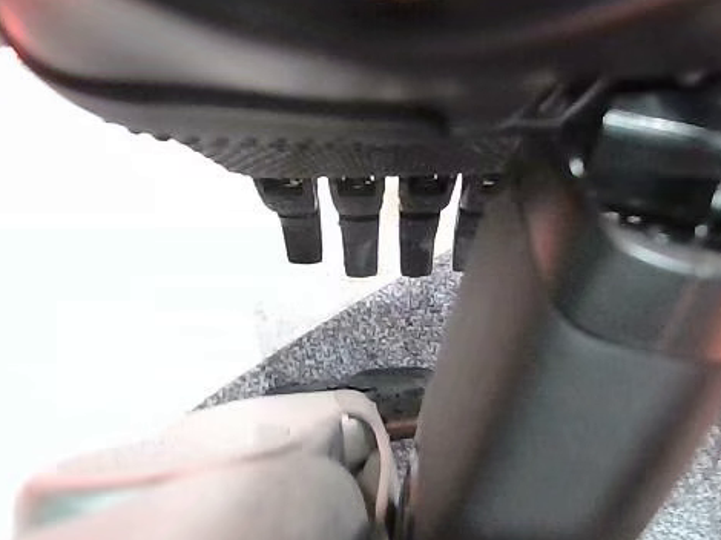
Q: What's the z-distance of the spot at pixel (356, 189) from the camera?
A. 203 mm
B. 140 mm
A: B
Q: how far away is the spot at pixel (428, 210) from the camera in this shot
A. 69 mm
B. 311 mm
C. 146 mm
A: C
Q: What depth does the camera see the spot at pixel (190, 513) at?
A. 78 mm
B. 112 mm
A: A
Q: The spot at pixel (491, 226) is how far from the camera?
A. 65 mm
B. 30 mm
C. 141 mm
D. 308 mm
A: A
